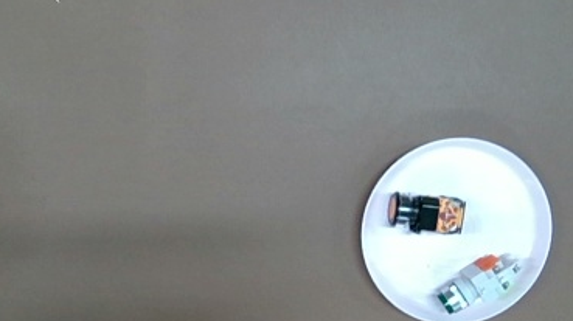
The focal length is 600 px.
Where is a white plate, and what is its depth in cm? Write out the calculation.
Location: (510, 216)
Endpoints: (362, 231), (552, 231)
Size in pixels = 552 - 362 = 190 px
True size: about 18.4 cm
Distance from the camera = focal length * true size / size in pixels = 600 * 18.4 / 190 = 58.1 cm
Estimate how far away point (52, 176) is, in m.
0.603
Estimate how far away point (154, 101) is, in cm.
58.8
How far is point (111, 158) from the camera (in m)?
0.598
